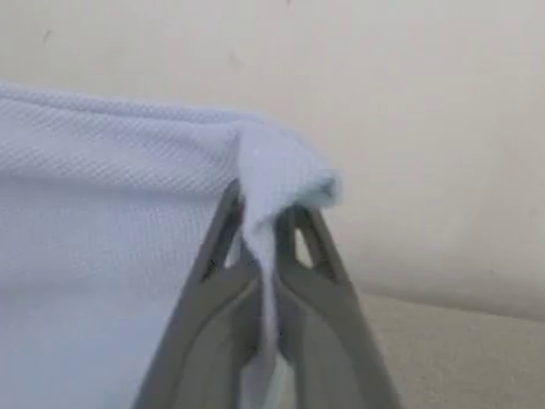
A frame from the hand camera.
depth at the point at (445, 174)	19.1 inches
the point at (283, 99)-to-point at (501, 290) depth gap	6.7 inches
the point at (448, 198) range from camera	20.1 inches
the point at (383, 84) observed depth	16.3 inches
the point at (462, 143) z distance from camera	17.9 inches
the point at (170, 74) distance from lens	17.3 inches
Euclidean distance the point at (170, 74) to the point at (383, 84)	6.4 inches
